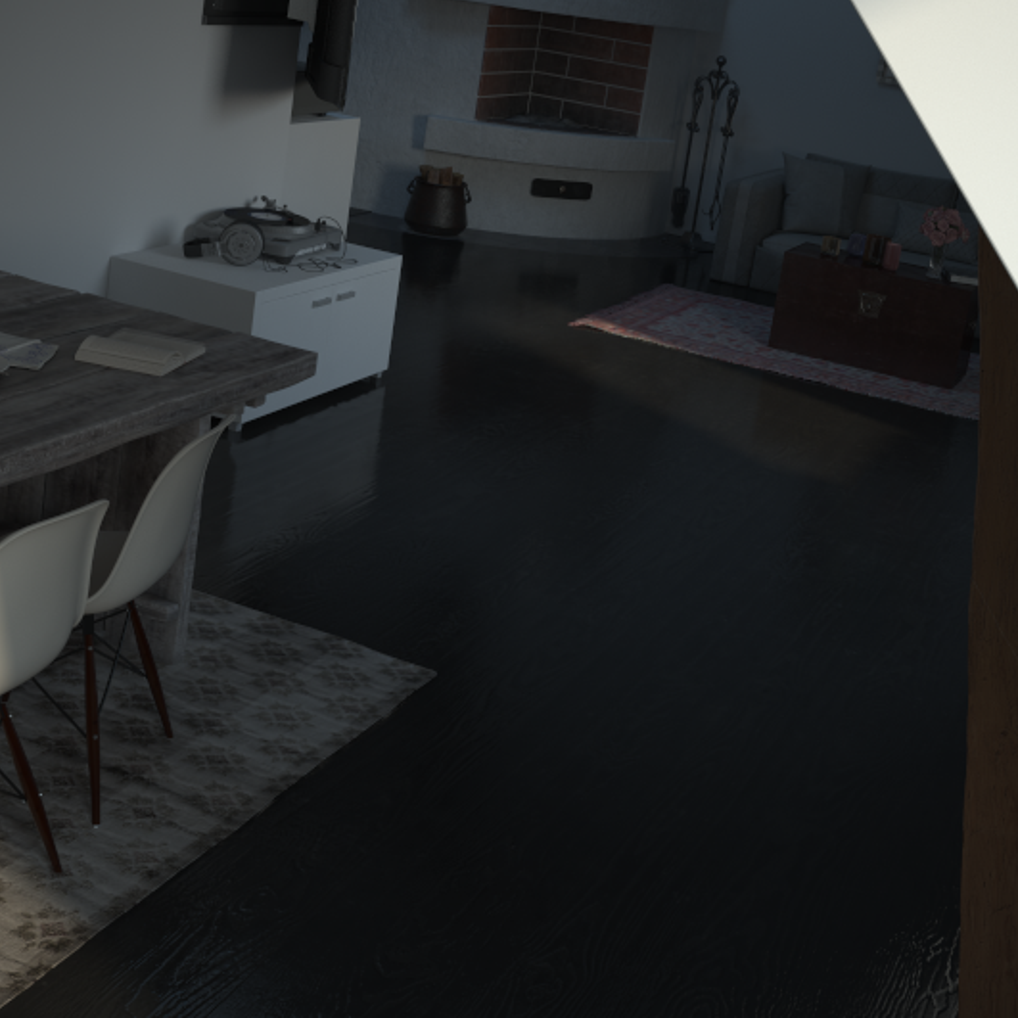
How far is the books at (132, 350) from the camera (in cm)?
381.2
